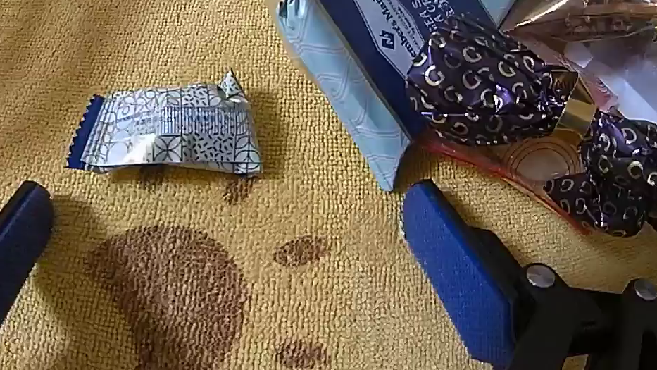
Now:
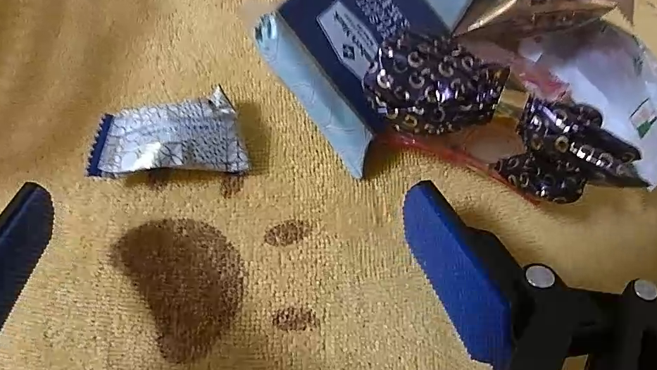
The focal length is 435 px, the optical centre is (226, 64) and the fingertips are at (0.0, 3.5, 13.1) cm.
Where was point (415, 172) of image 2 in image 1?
[451, 185]
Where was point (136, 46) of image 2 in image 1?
[137, 19]
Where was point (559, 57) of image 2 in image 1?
[607, 65]
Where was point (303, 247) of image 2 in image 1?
[319, 270]
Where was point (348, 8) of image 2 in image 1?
out of view
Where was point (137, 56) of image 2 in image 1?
[138, 30]
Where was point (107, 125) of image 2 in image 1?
[96, 108]
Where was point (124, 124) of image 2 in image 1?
[115, 109]
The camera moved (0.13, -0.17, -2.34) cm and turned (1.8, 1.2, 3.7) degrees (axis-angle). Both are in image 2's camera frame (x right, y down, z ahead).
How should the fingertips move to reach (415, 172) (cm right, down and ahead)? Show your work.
Match in image 1: (451, 185)
Lens distortion: too large to triangulate
Depth by eye: about 13.6 cm
Right of the camera: about 6.5 cm
Down from the camera: about 3.7 cm
Offset = (right, down, depth) - fingertips = (6.5, 3.7, 13.6) - (0.0, 3.5, 13.1) = (6.5, 0.2, 0.5) cm
Would closing now pinch that exact spot? no
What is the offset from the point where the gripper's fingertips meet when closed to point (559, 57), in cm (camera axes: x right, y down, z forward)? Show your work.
Match in image 1: (607, 65)
Lens distortion: too large to triangulate
Depth by eye: about 14.0 cm
Right of the camera: about 13.7 cm
Down from the camera: about -0.3 cm
Offset = (right, down, depth) - fingertips = (13.7, -0.3, 14.0) - (0.0, 3.5, 13.1) = (13.7, -3.8, 0.9) cm
Would closing now pinch that exact spot? no
